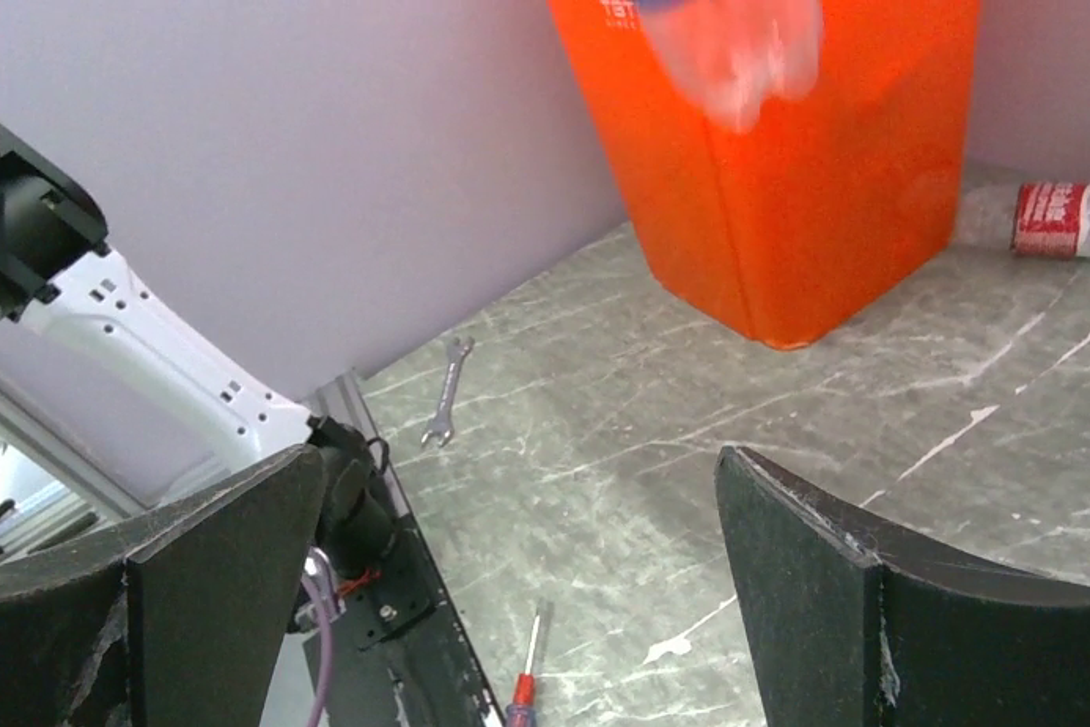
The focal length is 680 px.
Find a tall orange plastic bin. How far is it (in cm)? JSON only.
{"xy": [790, 213], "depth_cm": 53.1}
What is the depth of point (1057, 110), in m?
0.636
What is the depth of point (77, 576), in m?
0.076
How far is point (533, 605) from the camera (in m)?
0.529
